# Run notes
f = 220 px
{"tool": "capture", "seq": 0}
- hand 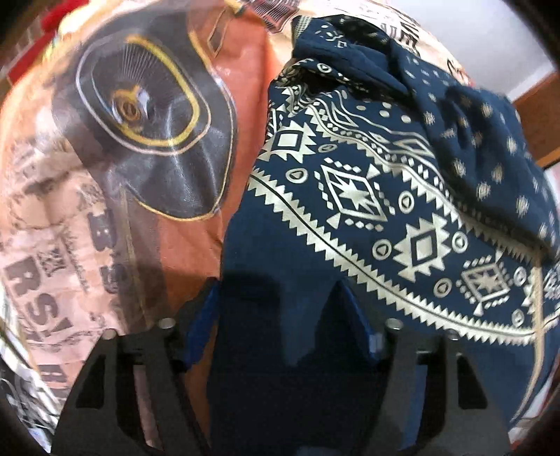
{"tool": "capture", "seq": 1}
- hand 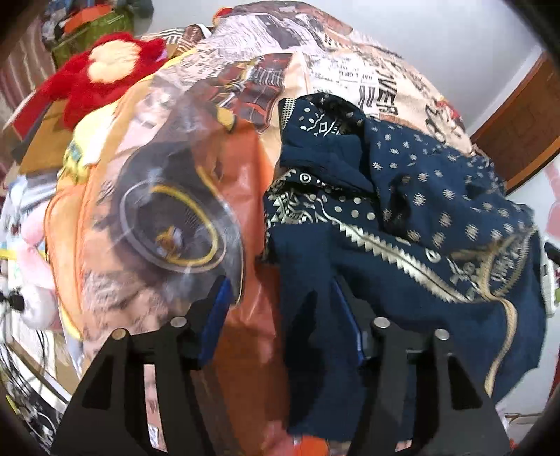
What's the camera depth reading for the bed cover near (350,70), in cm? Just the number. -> 29.9
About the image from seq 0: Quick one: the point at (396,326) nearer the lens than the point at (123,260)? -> yes
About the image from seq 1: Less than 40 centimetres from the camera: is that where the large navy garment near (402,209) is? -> yes
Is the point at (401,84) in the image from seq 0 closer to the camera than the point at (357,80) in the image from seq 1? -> yes
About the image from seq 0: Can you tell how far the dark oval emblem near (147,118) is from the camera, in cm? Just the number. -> 9.6
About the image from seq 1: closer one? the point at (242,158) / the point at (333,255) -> point at (333,255)
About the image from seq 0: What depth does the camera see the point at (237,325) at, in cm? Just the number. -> 10.7
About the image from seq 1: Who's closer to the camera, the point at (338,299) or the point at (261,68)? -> point at (338,299)
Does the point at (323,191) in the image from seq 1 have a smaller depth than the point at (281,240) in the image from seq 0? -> no
